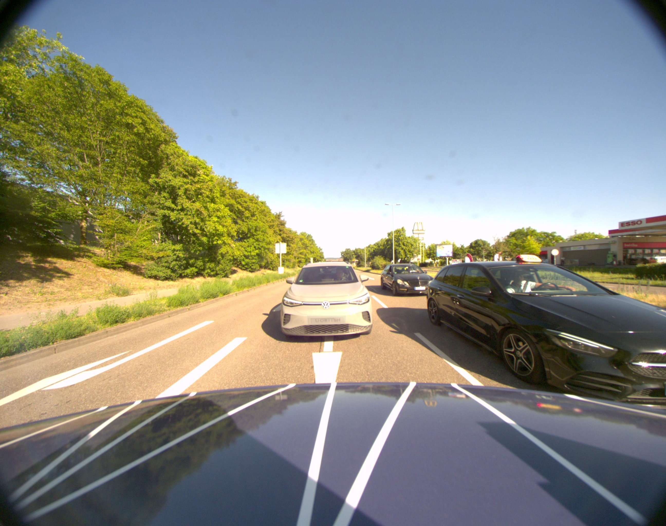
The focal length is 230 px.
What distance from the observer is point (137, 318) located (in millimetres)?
6605

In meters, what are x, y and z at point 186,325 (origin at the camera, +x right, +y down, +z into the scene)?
(-4.46, 1.80, 7.06)

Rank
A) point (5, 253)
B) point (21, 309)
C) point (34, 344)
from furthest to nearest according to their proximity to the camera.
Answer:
point (5, 253)
point (21, 309)
point (34, 344)

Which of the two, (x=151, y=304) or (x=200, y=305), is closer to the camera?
(x=151, y=304)

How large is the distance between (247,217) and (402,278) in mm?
23974

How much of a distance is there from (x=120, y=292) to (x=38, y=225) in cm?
435

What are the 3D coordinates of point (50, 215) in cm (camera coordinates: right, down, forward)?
(-1344, -237, 1109)

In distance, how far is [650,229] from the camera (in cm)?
2838

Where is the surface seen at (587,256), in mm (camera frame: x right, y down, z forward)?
(41992, -1547, 38752)

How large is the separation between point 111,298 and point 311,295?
10765 mm

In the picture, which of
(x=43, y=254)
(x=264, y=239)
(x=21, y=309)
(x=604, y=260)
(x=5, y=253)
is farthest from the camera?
(x=604, y=260)

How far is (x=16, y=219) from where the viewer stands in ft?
31.3

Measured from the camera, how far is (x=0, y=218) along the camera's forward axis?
1046 cm

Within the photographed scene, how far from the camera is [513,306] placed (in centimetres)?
323

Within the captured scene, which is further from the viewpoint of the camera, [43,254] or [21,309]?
[43,254]

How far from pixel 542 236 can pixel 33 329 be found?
8527 centimetres

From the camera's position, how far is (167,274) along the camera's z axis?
1451 centimetres

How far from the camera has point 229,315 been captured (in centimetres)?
820

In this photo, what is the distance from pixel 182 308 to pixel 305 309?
658 cm

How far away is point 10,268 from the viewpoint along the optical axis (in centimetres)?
945

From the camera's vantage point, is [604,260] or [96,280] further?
[604,260]

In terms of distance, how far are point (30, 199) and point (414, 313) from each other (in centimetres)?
1539

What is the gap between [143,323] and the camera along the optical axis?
672 centimetres
